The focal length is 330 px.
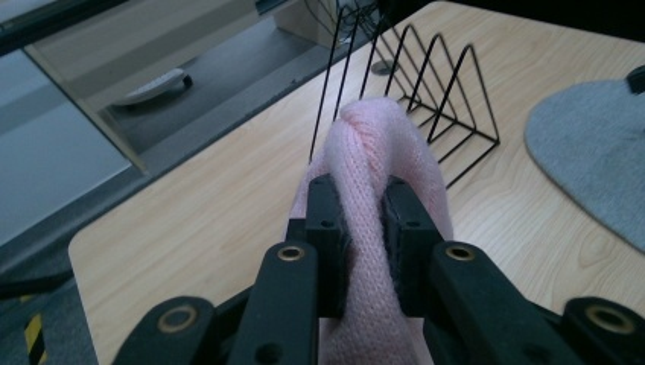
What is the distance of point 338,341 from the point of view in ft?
0.274

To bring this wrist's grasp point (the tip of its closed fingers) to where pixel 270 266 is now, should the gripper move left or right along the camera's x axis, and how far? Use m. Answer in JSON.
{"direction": "left", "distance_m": 0.021}

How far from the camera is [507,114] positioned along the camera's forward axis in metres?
0.443

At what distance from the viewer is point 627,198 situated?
1.093ft

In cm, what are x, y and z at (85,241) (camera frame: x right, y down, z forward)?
(-32.3, 8.1, 44.8)

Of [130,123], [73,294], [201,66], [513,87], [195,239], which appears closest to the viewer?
[195,239]

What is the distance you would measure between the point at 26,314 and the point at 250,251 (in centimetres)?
124.3

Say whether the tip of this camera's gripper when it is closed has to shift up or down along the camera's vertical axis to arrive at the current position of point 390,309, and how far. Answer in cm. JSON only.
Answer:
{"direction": "down", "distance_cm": 2.5}

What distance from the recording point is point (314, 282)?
6.2 centimetres

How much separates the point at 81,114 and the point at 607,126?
144.7 centimetres

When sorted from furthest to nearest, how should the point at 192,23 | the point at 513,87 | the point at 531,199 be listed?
the point at 192,23, the point at 513,87, the point at 531,199

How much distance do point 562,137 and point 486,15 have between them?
1.098ft

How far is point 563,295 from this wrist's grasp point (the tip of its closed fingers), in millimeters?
288

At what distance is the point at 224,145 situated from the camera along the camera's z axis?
0.520m

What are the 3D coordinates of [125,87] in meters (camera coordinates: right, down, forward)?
(-0.749, -0.361, 1.250)

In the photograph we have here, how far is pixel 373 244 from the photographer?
87 millimetres

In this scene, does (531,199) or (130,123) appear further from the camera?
(130,123)

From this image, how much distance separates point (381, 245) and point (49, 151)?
4.815 ft

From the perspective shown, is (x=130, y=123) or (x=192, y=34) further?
(x=130, y=123)

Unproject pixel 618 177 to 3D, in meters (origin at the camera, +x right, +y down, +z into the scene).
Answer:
(0.316, -0.005, 0.348)

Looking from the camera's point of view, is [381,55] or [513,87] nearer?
[513,87]

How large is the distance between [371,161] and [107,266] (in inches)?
17.13

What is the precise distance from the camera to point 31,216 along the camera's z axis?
1.237m

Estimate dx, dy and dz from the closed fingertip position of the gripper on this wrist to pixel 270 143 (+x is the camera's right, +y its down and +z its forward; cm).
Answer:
(-8.9, -6.4, 38.7)

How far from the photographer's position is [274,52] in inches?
73.63

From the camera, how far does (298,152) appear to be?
0.474 m

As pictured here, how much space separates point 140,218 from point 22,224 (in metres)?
1.178
